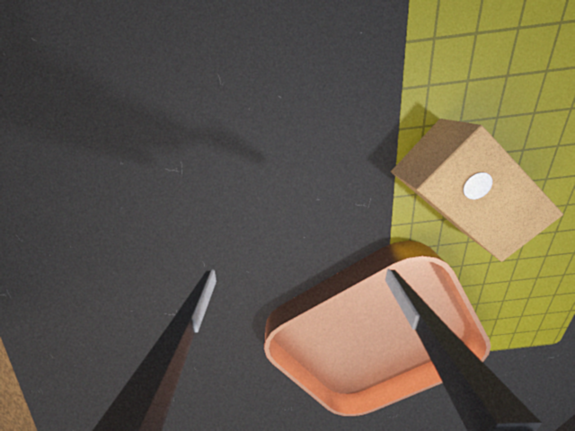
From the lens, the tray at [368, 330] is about 34.6 cm away.
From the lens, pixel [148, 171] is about 24.2 cm away.
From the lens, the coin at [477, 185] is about 20.2 cm away.
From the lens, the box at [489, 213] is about 21.6 cm away.
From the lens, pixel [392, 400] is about 37.3 cm away.
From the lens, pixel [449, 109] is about 22.8 cm away.
